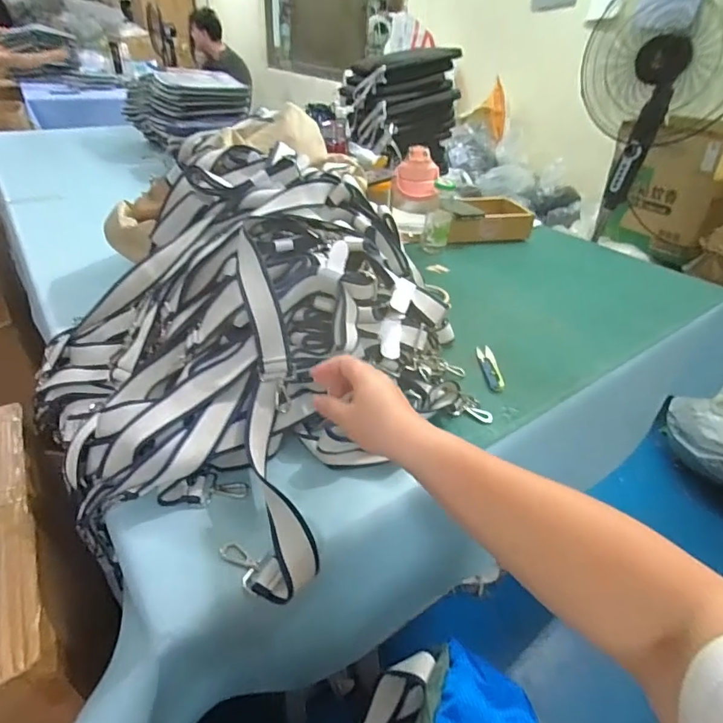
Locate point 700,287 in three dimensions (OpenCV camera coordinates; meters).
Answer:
(0.723, -0.158, 0.971)

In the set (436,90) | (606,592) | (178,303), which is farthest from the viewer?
(436,90)

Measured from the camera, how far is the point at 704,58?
128.1 cm

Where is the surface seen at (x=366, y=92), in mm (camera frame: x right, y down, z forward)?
(14, -718, 1217)

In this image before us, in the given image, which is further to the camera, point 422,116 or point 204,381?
point 422,116

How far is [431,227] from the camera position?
3.419 feet

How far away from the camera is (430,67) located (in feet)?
4.11

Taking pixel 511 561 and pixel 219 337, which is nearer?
pixel 511 561

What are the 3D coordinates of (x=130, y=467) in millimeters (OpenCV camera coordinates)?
(-244, 112, 482)

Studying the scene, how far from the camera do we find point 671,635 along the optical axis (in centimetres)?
26.7

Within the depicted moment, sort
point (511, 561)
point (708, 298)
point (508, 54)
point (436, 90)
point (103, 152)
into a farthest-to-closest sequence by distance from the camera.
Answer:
point (508, 54)
point (103, 152)
point (436, 90)
point (708, 298)
point (511, 561)

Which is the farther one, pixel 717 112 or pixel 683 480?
pixel 683 480

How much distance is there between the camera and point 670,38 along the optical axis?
1.16 meters

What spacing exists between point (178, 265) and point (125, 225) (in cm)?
20.4

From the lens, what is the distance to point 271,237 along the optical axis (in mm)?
597

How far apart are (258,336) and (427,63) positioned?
1.11m

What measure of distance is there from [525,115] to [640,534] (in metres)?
2.38

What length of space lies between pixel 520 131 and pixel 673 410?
1.43 metres

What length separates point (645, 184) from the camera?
1.63 meters

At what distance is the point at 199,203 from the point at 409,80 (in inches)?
33.34

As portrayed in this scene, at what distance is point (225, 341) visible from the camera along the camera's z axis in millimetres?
570

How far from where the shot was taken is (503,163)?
226.7cm

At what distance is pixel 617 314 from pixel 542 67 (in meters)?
1.65
